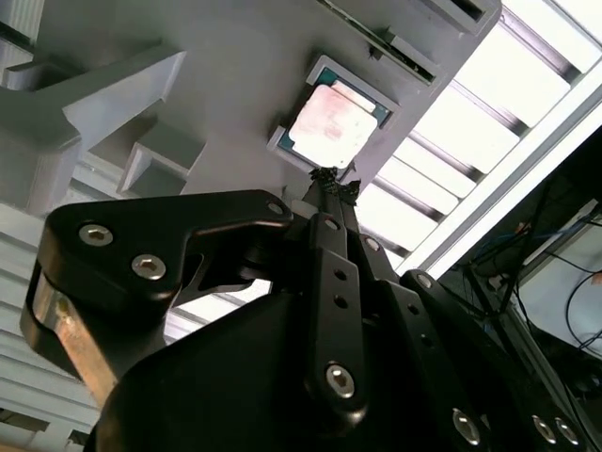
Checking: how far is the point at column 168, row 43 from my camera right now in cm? 21.4
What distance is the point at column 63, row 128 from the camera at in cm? 10.7
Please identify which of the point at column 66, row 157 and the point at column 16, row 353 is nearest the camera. point at column 66, row 157
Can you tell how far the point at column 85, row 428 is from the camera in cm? 44.7
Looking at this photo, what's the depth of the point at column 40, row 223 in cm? 29.0
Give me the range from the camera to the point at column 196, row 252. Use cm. 9.4
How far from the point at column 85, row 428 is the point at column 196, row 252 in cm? 48.7
